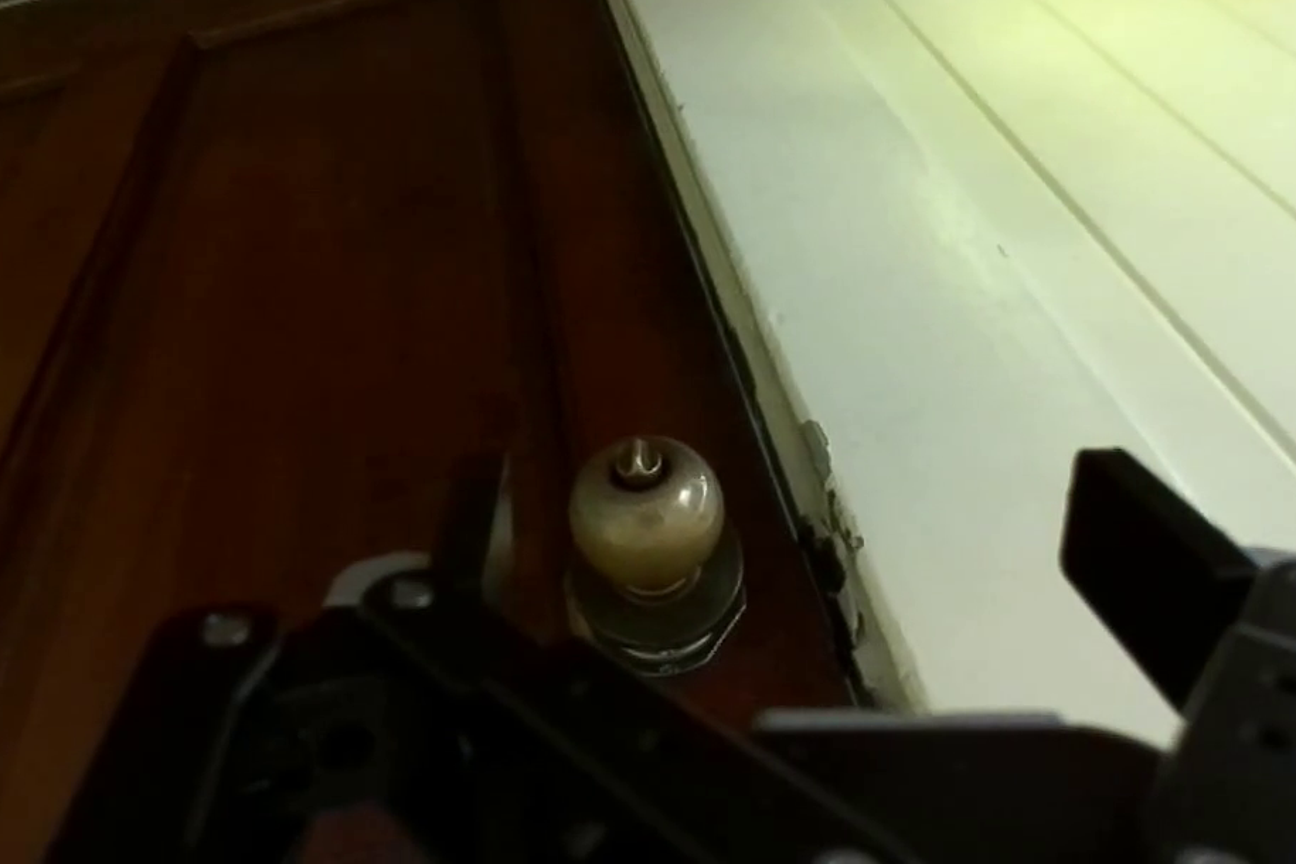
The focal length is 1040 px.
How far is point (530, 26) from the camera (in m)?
0.840
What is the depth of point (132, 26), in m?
1.009
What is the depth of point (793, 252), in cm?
48.7
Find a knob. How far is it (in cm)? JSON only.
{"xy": [645, 504], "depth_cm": 34.1}
